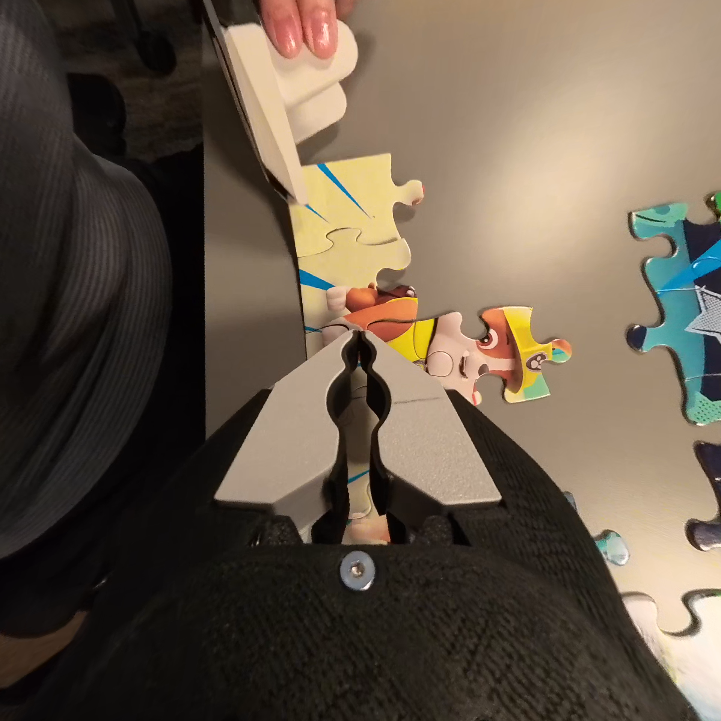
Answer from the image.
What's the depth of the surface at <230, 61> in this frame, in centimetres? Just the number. 12.5
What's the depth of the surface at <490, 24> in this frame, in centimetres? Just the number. 18.4
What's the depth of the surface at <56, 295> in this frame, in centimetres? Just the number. 16.7
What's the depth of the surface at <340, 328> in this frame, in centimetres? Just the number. 16.0
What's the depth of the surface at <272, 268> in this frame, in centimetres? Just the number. 17.1
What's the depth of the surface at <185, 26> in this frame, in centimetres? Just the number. 112.8
